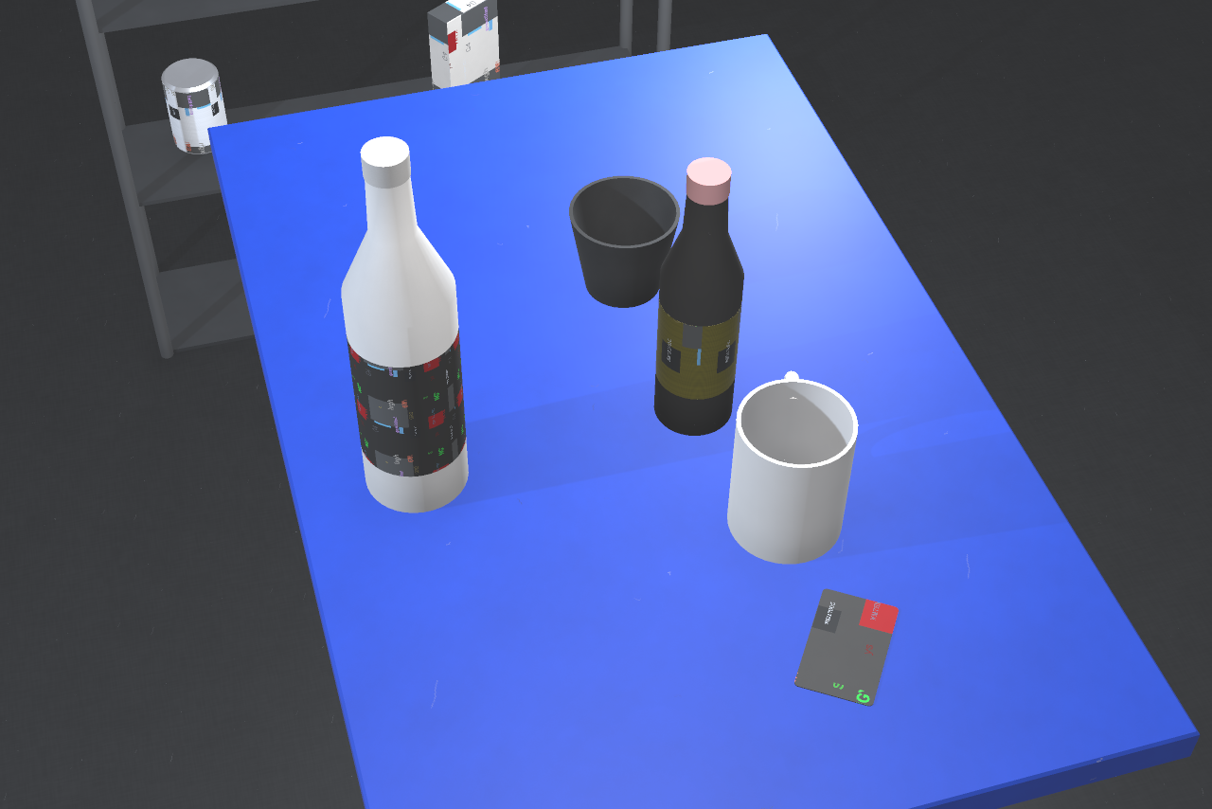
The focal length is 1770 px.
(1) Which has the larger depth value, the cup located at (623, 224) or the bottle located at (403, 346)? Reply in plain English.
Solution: Out of the cup located at (623, 224) and the bottle located at (403, 346), the one further from the camera is the cup.
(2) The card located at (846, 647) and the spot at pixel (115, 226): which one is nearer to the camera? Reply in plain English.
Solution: Of the card located at (846, 647) and the spot at pixel (115, 226), the camera is closer to the card located at (846, 647).
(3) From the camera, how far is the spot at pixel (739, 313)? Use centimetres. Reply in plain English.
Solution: The range from the camera to the spot at pixel (739, 313) is 128 centimeters.
